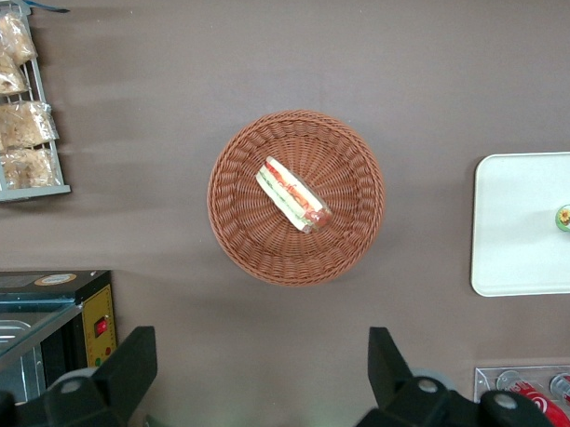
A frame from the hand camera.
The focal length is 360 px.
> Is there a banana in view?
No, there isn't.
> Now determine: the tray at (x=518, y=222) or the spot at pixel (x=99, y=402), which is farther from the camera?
the tray at (x=518, y=222)
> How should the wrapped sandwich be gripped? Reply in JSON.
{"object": "wrapped sandwich", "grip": "gently across its narrow width", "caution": "avoid squashing the filling"}
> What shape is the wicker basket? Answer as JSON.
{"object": "wicker basket", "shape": "round"}
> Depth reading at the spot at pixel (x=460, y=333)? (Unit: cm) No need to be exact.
around 67 cm
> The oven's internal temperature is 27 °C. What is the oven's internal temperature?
27 °C
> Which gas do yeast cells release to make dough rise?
Carbon dioxide
